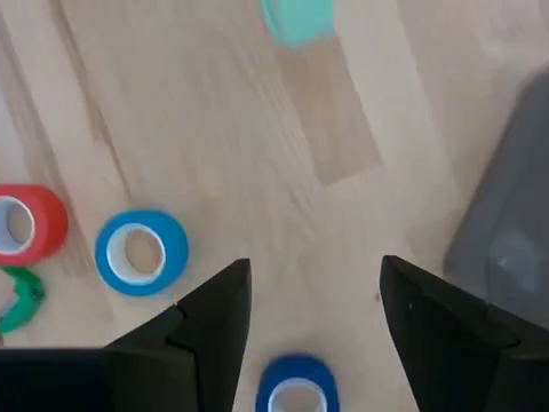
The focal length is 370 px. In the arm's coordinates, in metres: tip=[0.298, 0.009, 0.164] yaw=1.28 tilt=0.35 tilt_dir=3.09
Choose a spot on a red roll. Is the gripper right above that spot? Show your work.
Red roll: at (1, 250)
Spot straight below the gripper: (312, 228)
Offset right in the picture: about -0.224 m
Offset up in the picture: about -0.015 m
Picture right, in the arm's axes = (cos(yaw), sin(yaw)) = (cos(1.28), sin(1.28)) = (0.287, 0.958)
Picture up, in the arm's axes = (-sin(yaw), cos(yaw)) = (-0.958, 0.287)
Move = offset right * picture right + offset up * picture up = -0.224 * (0.287, 0.958) + (-0.015) * (-0.958, 0.287) = (-0.050, -0.219) m
New position = tip + move = (0.298, 0.009) + (-0.050, -0.219) = (0.248, -0.210) m
Length of the move = sqrt((-0.050)^2 + (-0.219)^2) = 0.225 m
Lined up (within 0.02 m)? 0.225 >= 0.02, so no
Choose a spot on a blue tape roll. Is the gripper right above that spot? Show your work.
Blue tape roll: at (154, 222)
Spot straight below the gripper: (312, 228)
Offset right in the picture: about -0.111 m
Offset up in the picture: about 0.005 m
Picture right, in the arm's axes = (cos(yaw), sin(yaw)) = (cos(1.28), sin(1.28)) = (0.287, 0.958)
Picture up, in the arm's axes = (-sin(yaw), cos(yaw)) = (-0.958, 0.287)
Move = offset right * picture right + offset up * picture up = -0.111 * (0.287, 0.958) + 0.005 * (-0.958, 0.287) = (-0.037, -0.105) m
New position = tip + move = (0.298, 0.009) + (-0.037, -0.105) = (0.261, -0.096) m
Length of the move = sqrt((-0.037)^2 + (-0.105)^2) = 0.111 m
Lined up (within 0.02 m)? 0.111 >= 0.02, so no
